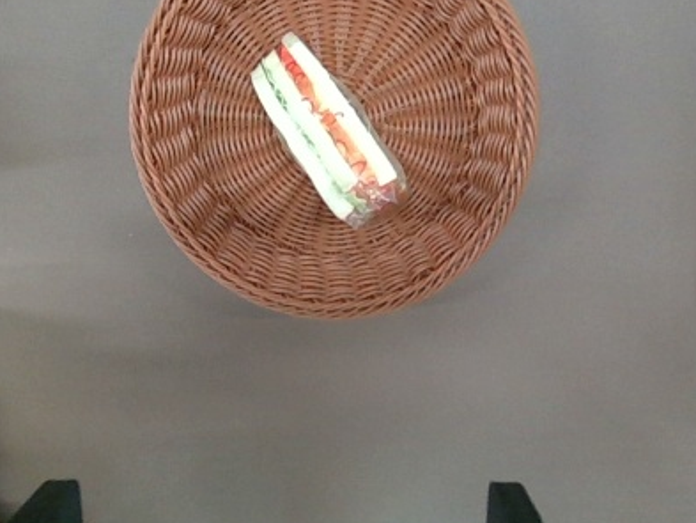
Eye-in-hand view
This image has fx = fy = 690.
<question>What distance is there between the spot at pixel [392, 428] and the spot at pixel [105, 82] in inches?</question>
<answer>Approximately 15.1 in.</answer>
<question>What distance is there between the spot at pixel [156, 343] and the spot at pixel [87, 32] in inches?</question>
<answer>Approximately 10.2 in.</answer>
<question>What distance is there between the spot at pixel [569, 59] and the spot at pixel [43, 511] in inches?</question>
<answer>Approximately 20.0 in.</answer>
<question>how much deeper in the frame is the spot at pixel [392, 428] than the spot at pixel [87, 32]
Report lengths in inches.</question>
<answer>Approximately 4.0 in.</answer>
